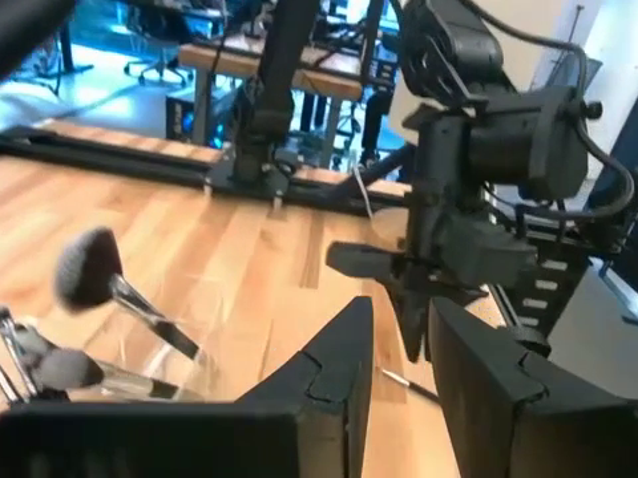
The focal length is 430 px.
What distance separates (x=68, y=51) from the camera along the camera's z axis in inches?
160.27

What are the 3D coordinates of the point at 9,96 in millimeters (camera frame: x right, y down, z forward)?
(-2258, -1051, 3408)

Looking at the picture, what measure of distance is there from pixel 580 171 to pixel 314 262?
0.35m

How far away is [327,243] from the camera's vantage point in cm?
62.3

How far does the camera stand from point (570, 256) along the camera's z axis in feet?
2.35

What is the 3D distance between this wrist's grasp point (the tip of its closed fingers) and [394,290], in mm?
259

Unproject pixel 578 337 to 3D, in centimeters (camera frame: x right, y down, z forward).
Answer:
(128.5, 49.1, 199.3)

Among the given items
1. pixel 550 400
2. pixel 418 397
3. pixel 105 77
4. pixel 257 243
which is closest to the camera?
pixel 550 400

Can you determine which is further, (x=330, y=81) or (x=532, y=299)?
(x=330, y=81)

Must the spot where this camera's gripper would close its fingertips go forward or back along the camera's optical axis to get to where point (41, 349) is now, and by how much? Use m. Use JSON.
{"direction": "forward", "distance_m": 0.131}

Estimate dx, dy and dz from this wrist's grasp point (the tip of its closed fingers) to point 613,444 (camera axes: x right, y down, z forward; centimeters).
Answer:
(0.6, -0.1, -7.0)

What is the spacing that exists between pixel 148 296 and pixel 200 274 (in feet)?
0.21

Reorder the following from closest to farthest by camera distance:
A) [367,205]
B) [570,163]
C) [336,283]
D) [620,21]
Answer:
[570,163]
[336,283]
[367,205]
[620,21]

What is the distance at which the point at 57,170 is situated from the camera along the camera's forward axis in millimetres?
692

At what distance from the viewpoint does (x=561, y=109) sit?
287 mm

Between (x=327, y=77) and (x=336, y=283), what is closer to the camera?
(x=336, y=283)

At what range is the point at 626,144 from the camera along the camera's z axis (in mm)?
2566

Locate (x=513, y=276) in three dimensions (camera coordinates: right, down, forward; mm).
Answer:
(144, 28, 304)

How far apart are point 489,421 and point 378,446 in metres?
0.31

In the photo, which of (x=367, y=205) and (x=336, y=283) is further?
(x=367, y=205)

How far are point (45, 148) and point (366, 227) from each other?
1.700ft

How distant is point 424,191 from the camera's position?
33.4 cm

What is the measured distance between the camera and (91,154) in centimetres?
72.6

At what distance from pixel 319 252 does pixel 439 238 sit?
0.29 m

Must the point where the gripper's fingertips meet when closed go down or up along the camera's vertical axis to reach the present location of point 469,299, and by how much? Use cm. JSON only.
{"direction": "down", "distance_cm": 3.1}

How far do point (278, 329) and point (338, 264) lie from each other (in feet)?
0.48

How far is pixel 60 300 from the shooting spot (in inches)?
10.87
